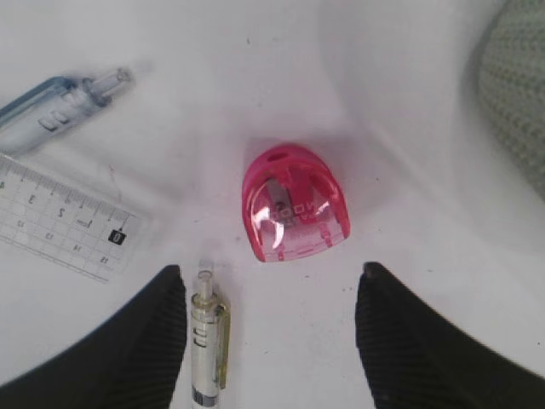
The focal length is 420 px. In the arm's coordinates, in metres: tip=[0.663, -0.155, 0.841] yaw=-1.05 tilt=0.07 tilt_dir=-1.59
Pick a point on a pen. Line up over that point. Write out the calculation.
Pen: pixel (210, 317)
Going straight down, the gripper lands at: (263, 227)
Gap right in the picture ≈ -0.020 m
Gap up in the picture ≈ -0.044 m
Picture right, in the arm's axes = (cos(yaw), sin(yaw)) = (cos(-1.05), sin(-1.05)) = (0.498, -0.867)
Picture up, in the arm's axes = (-sin(yaw), cos(yaw)) = (0.867, 0.498)
Move = gap right × picture right + gap up × picture up = -0.020 × (0.498, -0.867) + (-0.044) × (0.867, 0.498) = (-0.048, -0.005) m
New position = tip + move = (0.663, -0.155) + (-0.048, -0.005) = (0.615, -0.160) m
Distance to move = √((-0.048)² + (-0.005)²) = 0.048 m
Lined up to begin with (within 0.02 m)? 0.048 ≥ 0.02, so no
